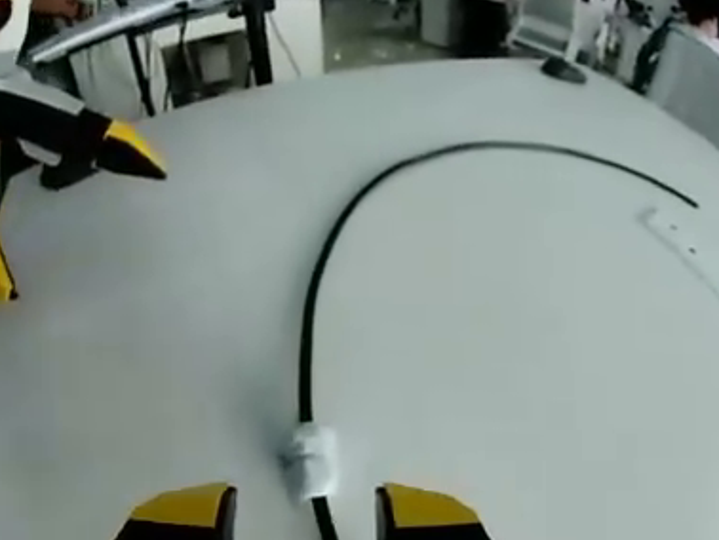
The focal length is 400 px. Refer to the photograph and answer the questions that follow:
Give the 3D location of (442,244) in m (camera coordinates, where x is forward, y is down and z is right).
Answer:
(0.281, -0.018, 0.058)

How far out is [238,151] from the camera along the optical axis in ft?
1.23

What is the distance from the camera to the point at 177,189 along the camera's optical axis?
1.062ft

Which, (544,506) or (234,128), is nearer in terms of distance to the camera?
(544,506)

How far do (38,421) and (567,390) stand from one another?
0.30 meters

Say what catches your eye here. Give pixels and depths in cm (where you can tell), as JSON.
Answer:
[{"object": "gland", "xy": [310, 455], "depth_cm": 15.1}, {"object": "cable", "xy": [307, 358]}]

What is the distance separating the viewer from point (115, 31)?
1.176ft

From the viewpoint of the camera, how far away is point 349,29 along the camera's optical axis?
3.87 m

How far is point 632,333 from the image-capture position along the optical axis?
0.23 metres

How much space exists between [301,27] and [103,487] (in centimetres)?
188.7

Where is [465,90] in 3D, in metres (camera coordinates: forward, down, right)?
(0.533, -0.258, 0.161)

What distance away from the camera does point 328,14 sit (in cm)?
433.3

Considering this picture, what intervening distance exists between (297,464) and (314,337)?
79mm

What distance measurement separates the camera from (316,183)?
0.33 meters

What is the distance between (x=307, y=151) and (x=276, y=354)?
0.746 feet

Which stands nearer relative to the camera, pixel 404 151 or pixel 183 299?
pixel 183 299

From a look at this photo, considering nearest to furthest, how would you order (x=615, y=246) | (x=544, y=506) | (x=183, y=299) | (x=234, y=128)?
(x=544, y=506) < (x=183, y=299) < (x=615, y=246) < (x=234, y=128)

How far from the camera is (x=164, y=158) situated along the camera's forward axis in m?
0.37
